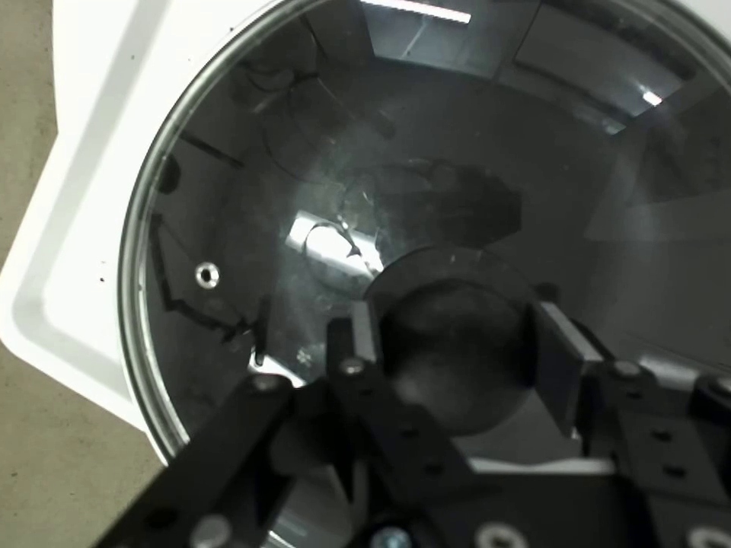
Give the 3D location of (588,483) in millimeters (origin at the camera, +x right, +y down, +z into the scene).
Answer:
(36, 34, 91)

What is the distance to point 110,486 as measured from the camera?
1.293 meters

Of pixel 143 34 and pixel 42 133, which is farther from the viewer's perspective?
pixel 42 133

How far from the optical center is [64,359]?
341 mm

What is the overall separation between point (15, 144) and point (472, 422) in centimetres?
128.9

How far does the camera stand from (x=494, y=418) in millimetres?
161

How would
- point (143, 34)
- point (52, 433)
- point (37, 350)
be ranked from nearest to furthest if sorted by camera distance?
point (143, 34)
point (37, 350)
point (52, 433)

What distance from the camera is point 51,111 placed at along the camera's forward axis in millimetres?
1124

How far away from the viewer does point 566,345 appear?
0.457 ft

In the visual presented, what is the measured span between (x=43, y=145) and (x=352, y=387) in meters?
1.259

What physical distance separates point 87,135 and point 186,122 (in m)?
0.137

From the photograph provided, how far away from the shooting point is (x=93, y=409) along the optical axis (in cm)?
126.1

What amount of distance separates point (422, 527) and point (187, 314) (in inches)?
5.98

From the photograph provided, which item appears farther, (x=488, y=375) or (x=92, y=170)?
(x=92, y=170)

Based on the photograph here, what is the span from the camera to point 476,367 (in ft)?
0.528

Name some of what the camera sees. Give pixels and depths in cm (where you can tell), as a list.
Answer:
- lid (544,144)
- black knob (456,365): 16.1 cm

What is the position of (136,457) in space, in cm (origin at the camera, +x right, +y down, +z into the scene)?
(-52.8, 42.5, 127.4)

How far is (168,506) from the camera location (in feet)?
0.279
